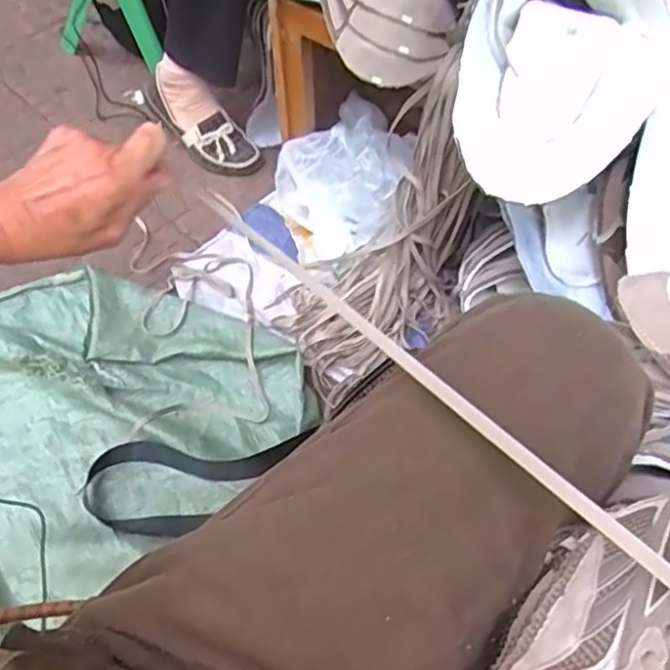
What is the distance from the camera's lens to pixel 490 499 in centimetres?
33.0

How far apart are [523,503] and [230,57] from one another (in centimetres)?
92.2

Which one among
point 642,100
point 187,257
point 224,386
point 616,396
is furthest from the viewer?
point 187,257

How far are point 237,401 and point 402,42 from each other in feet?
1.581

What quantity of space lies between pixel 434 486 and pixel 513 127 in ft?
1.266

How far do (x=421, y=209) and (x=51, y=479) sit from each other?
22.46 inches

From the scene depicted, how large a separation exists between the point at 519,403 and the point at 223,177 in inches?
33.06

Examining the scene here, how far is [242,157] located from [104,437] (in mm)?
519

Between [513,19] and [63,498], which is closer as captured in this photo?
[513,19]

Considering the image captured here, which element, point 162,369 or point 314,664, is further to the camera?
point 162,369

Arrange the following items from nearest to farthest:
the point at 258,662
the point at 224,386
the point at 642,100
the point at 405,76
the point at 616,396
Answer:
1. the point at 258,662
2. the point at 616,396
3. the point at 642,100
4. the point at 405,76
5. the point at 224,386

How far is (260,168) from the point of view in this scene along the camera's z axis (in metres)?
1.094

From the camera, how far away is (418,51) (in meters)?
0.711

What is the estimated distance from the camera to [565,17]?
61.4 cm

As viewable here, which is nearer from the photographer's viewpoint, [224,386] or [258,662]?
[258,662]

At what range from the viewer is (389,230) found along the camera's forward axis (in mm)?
869

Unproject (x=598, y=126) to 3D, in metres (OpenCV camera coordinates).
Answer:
(0.245, -0.194, 0.595)

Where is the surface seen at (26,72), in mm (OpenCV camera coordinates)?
(-595, -507, 1236)

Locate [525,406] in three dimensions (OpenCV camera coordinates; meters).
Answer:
(0.108, 0.041, 0.362)

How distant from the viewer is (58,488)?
2.575 feet

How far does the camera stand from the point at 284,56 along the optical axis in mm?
906

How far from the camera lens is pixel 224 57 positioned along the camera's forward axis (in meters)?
1.023

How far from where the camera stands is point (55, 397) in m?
0.836
